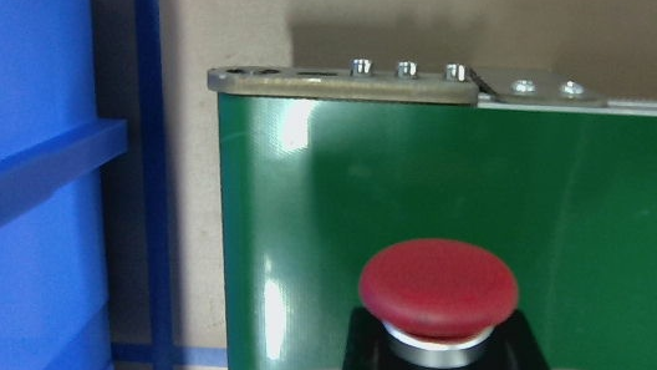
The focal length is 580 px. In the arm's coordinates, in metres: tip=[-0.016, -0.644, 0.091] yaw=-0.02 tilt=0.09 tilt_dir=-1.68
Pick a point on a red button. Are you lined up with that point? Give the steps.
Red button: pixel (436, 288)
Spot straight below the gripper: (446, 342)
Gap right in the picture ≈ -0.002 m
Gap up in the picture ≈ 0.024 m
Picture right, in the arm's axes = (cos(yaw), sin(yaw)) = (cos(-0.02), sin(-0.02)) = (1.000, -0.020)
Picture up, in the arm's axes = (-sin(yaw), cos(yaw)) = (0.020, 1.000)
Move = gap right · picture right + gap up · picture up = -0.002 · (1.000, -0.020) + 0.024 · (0.020, 1.000) = (-0.002, 0.024) m
New position = tip + move = (-0.016, -0.644) + (-0.002, 0.024) = (-0.018, -0.620) m
Distance to move = √((-0.002)² + 0.024²) = 0.024 m
Lined up (within 0.02 m)? 0.024 ≥ 0.02, so no
